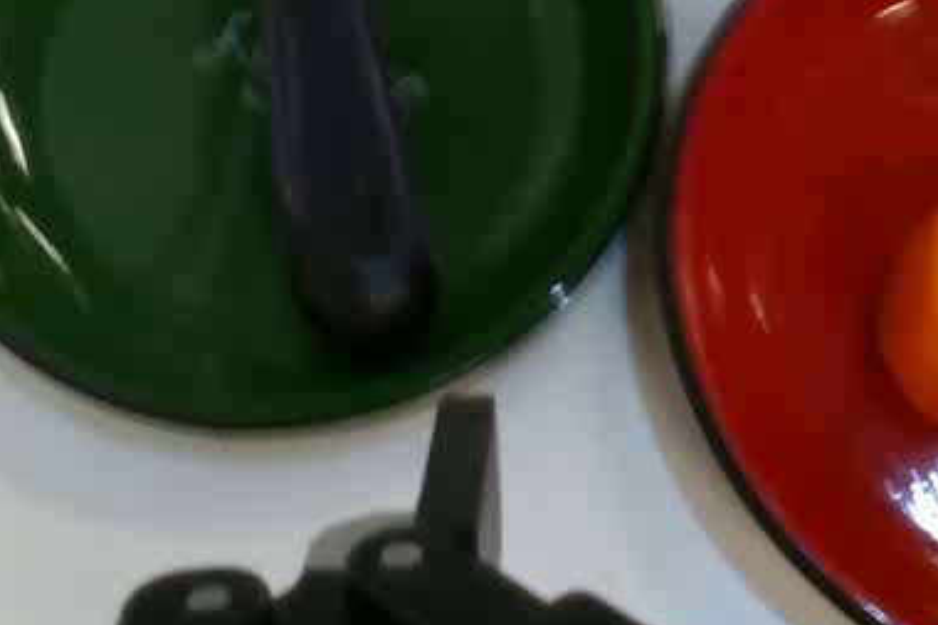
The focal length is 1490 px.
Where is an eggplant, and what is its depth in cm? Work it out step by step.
Pixel: (359, 238)
Edges: (262, 25), (374, 5)
Size in the image = √((374 - 262)² + (25 - 5)²) = 114 px
Real size ≈ 3.2 cm
Distance = focal length · real size / size in the image = 1490 · 3.2 / 114 = 41.8 cm
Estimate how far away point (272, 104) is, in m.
0.426
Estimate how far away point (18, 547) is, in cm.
40.9
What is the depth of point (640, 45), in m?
0.433
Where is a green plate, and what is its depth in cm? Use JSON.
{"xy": [80, 132], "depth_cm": 44.7}
